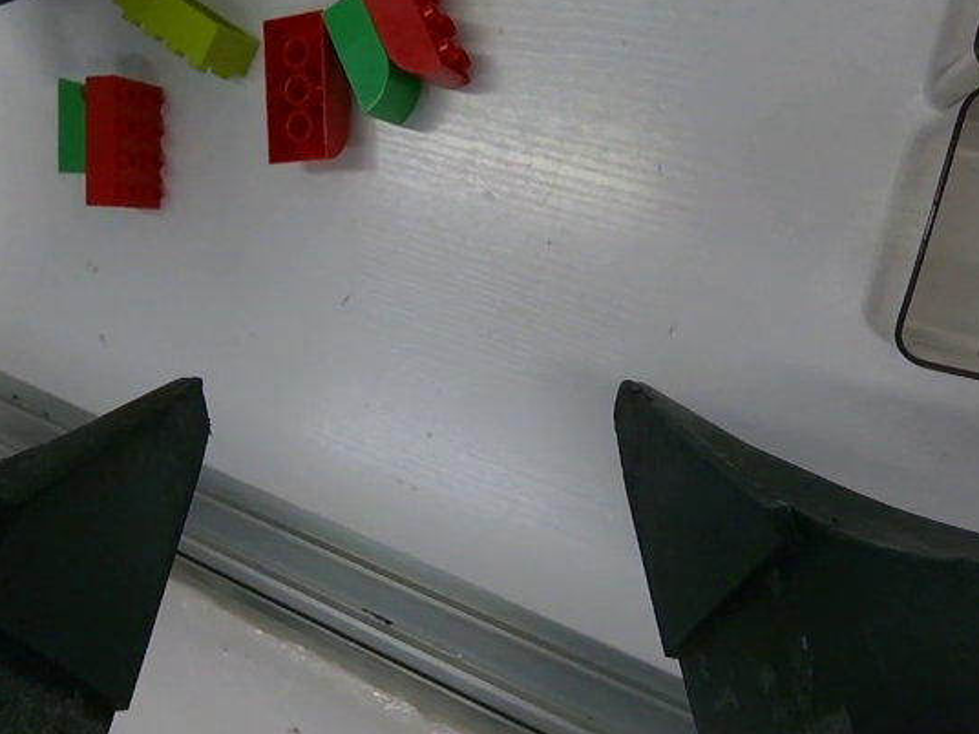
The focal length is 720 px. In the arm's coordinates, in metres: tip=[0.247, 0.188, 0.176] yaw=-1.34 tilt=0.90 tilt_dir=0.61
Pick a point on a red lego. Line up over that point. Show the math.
Red lego: at (417, 35)
Where the gripper would land: (588, 334)
Offset right in the picture ≈ -0.060 m
Offset up in the picture ≈ 0.117 m
Picture right, in the arm's axes = (cos(yaw), sin(yaw)) = (cos(-1.34), sin(-1.34)) = (0.229, -0.973)
Picture up, in the arm's axes = (-sin(yaw), cos(yaw)) = (0.973, 0.229)
Move = offset right * picture right + offset up * picture up = -0.060 * (0.229, -0.973) + 0.117 * (0.973, 0.229) = (0.100, 0.085) m
Goal = tip + move = (0.247, 0.188) + (0.100, 0.085) = (0.347, 0.273) m
Length of the move = sqrt(0.100^2 + 0.085^2) = 0.131 m
Lined up already (within 0.02 m)? 0.131 >= 0.02, so no
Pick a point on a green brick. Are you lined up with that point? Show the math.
Green brick: at (386, 90)
Where the gripper would land: (588, 334)
Offset right in the picture ≈ -0.075 m
Offset up in the picture ≈ 0.098 m
Picture right, in the arm's axes = (cos(yaw), sin(yaw)) = (cos(-1.34), sin(-1.34)) = (0.229, -0.973)
Picture up, in the arm's axes = (-sin(yaw), cos(yaw)) = (0.973, 0.229)
Move = offset right * picture right + offset up * picture up = -0.075 * (0.229, -0.973) + 0.098 * (0.973, 0.229) = (0.078, 0.095) m
Goal = tip + move = (0.247, 0.188) + (0.078, 0.095) = (0.325, 0.283) m
Length of the move = sqrt(0.078^2 + 0.095^2) = 0.123 m
Lined up (within 0.02 m)? 0.123 >= 0.02, so no
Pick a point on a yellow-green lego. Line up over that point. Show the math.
Yellow-green lego: at (150, 0)
Where the gripper would land: (588, 334)
Offset right in the picture ≈ -0.195 m
Offset up in the picture ≈ 0.150 m
Picture right, in the arm's axes = (cos(yaw), sin(yaw)) = (cos(-1.34), sin(-1.34)) = (0.229, -0.973)
Picture up, in the arm's axes = (-sin(yaw), cos(yaw)) = (0.973, 0.229)
Move = offset right * picture right + offset up * picture up = -0.195 * (0.229, -0.973) + 0.150 * (0.973, 0.229) = (0.101, 0.224) m
Goal = tip + move = (0.247, 0.188) + (0.101, 0.224) = (0.348, 0.412) m
Length of the move = sqrt(0.101^2 + 0.224^2) = 0.246 m
Lined up already (within 0.02 m)? 0.246 >= 0.02, so no
